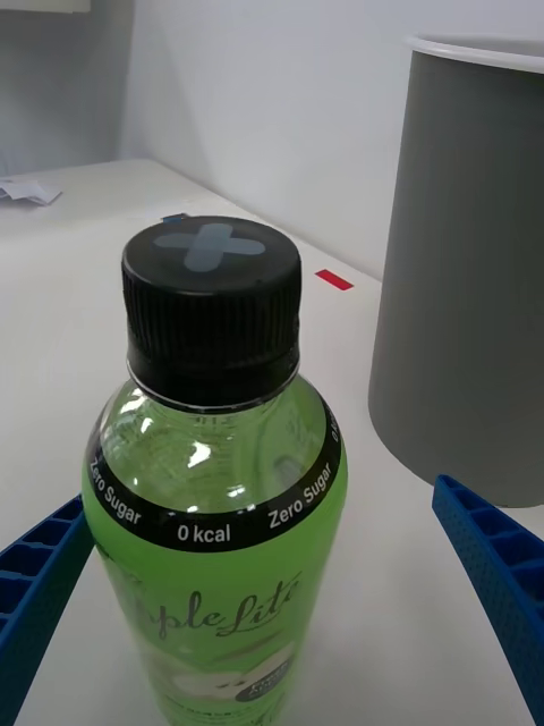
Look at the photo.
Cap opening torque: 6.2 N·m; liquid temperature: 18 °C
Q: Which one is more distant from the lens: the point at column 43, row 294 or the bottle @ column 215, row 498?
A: the point at column 43, row 294
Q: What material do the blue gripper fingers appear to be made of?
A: Plastic or a rubber-like material
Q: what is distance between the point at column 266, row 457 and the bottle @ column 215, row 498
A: 12mm
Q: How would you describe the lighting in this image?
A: Fairly bright indoor lighting
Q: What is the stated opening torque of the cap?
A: 6.2 N·m
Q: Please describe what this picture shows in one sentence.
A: A bottle of green Apple Lite drink with a black cap stands on a white surface between two blue gripper fingers, with a gray round container to the right and a white wall behind.
